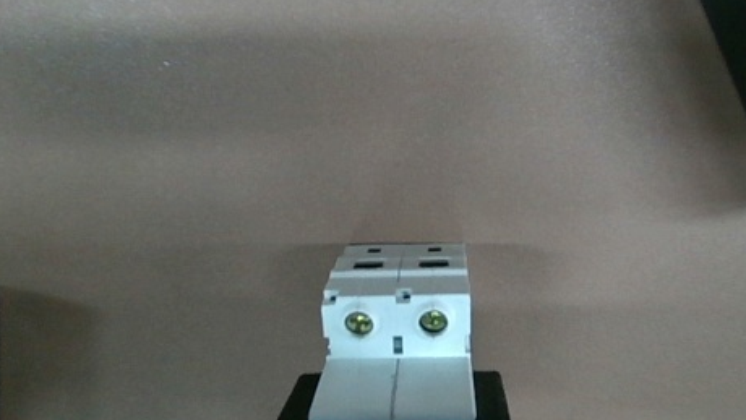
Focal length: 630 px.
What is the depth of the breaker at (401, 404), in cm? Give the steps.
Real size ≈ 3.5 cm
Edges: (311, 406), (473, 403)
Size in pixels = sqrt((473 - 311)^2 + (406 - 403)^2) = 162 px
Depth = focal length * real size / size in pixels = 630 * 3.5 / 162 = 13.6 cm
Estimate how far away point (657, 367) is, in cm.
19.7
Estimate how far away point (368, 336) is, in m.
0.150
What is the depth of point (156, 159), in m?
0.186
